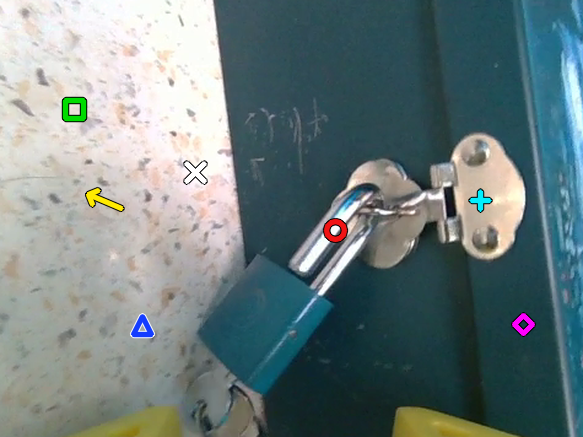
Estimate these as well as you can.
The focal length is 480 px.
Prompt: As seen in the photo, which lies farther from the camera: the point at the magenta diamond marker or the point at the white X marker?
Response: the point at the white X marker

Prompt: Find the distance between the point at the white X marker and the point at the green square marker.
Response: 3.3 cm

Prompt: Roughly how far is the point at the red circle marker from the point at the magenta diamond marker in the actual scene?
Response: 4.0 cm

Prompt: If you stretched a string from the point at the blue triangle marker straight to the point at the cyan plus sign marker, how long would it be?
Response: 7.4 cm

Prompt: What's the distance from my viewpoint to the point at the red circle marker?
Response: 10.2 cm

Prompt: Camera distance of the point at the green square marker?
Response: 9.7 cm

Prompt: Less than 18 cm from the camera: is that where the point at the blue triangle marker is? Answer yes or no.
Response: yes

